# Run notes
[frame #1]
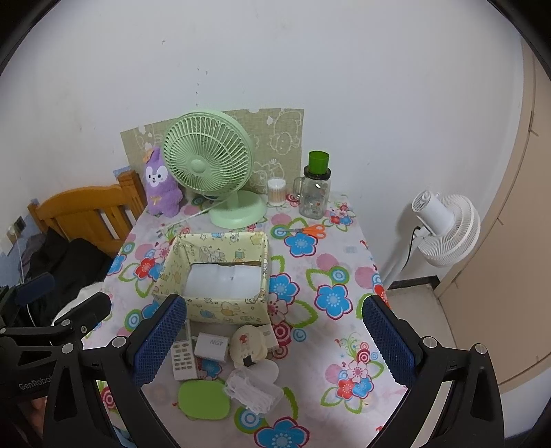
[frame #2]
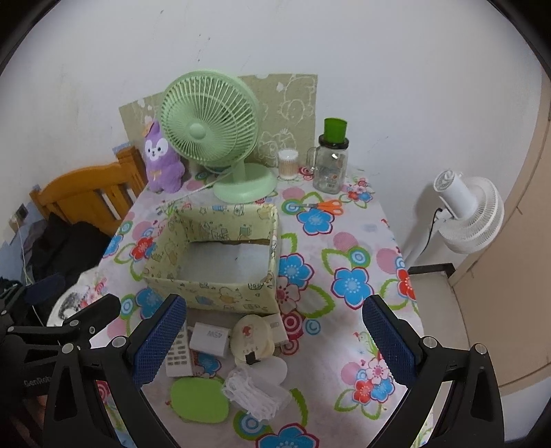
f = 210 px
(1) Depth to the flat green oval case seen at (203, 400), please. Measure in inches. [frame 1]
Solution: Approximately 10.4 inches
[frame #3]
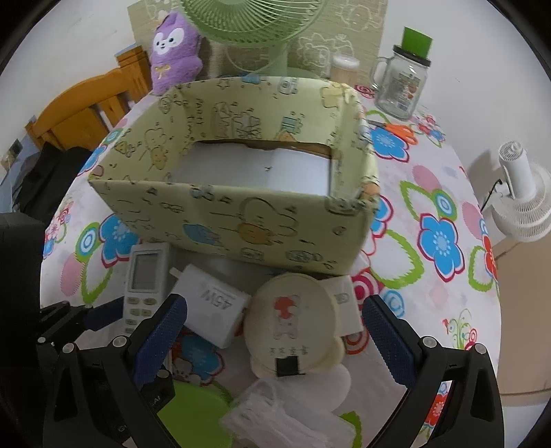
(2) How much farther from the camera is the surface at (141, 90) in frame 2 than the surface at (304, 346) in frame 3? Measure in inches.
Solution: 11.7 inches
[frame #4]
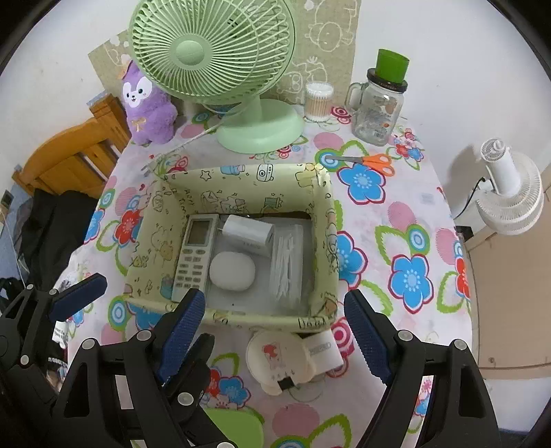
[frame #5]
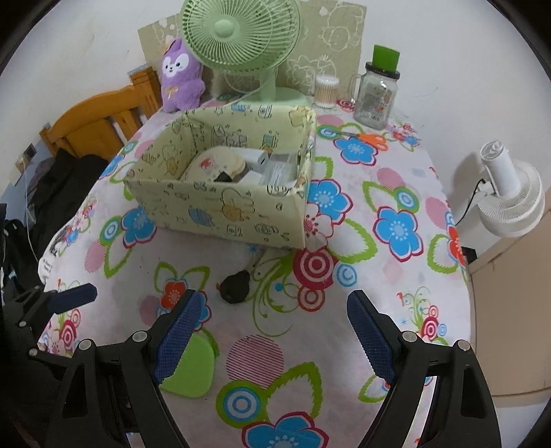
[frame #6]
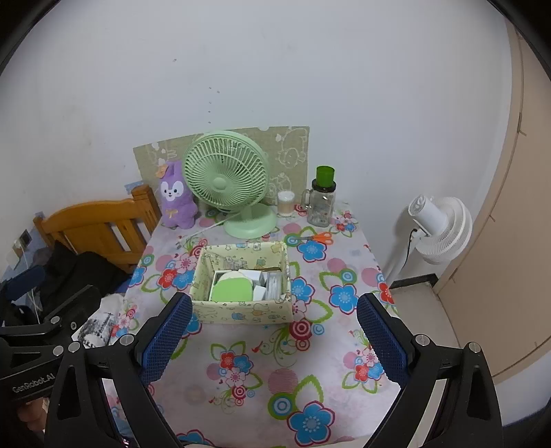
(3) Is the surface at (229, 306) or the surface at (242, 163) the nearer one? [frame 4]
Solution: The surface at (229, 306)
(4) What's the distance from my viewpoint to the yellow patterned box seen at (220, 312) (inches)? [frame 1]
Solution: Approximately 13.1 inches
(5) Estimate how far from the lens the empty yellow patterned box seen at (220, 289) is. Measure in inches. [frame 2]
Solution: Approximately 10.3 inches
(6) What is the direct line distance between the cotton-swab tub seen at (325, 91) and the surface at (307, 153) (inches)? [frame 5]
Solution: Approximately 13.2 inches
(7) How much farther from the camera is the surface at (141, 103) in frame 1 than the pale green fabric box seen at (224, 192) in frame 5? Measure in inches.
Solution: 11.5 inches
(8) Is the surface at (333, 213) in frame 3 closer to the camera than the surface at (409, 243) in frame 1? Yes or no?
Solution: Yes
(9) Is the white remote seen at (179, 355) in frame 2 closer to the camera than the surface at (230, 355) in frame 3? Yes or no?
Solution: No
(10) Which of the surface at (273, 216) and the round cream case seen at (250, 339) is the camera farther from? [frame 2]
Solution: The surface at (273, 216)
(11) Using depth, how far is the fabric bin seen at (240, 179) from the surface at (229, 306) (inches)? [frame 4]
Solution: Approximately 5.9 inches
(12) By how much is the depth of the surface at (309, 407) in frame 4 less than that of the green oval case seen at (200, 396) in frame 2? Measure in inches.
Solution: 1.6 inches
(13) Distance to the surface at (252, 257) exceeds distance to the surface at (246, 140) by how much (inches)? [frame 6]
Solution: Approximately 3.0 inches
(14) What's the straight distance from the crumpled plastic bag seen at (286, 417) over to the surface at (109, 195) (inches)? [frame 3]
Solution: Approximately 7.9 inches
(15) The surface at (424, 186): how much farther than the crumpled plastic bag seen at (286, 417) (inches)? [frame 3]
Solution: Approximately 4.8 inches
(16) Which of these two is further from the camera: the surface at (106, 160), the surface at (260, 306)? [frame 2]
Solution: The surface at (106, 160)
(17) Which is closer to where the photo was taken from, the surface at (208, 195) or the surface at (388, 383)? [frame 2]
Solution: The surface at (388, 383)
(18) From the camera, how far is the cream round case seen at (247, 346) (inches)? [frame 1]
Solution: Approximately 12.6 inches
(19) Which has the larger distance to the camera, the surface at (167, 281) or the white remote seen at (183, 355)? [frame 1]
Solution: The surface at (167, 281)
